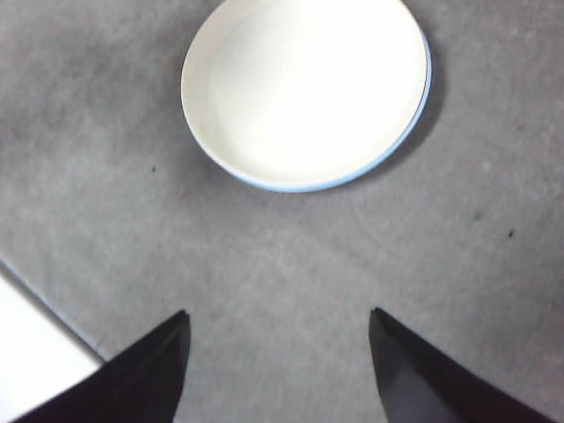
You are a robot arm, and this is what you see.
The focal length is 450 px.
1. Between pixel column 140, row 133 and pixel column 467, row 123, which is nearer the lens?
Pixel column 467, row 123.
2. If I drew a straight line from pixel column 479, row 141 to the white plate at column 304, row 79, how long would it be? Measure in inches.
6.1 in.
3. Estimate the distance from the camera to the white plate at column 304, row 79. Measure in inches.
15.8 in.
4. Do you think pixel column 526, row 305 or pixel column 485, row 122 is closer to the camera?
Pixel column 526, row 305.
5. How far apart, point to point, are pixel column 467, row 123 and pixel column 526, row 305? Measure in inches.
5.6 in.
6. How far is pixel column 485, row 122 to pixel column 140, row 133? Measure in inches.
12.0 in.
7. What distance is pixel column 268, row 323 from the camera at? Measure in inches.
13.5 in.
